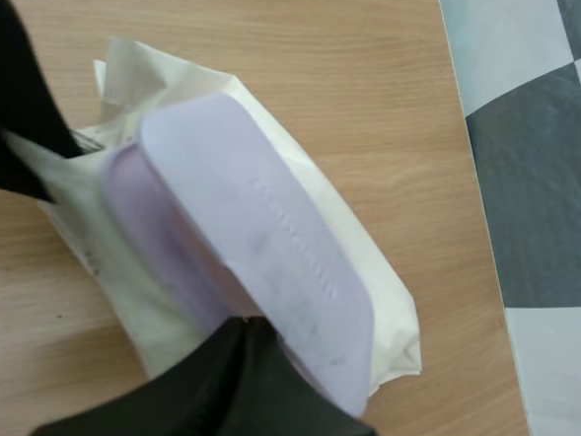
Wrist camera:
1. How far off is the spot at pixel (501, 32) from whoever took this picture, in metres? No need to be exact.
0.28 metres
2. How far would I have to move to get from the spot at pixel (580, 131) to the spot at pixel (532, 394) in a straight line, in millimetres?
191 millimetres
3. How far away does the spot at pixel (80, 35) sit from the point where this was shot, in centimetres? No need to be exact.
21 centimetres
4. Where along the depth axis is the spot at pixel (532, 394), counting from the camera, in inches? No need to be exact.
11 inches
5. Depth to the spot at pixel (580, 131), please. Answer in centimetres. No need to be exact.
24 centimetres
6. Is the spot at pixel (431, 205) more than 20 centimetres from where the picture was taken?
yes
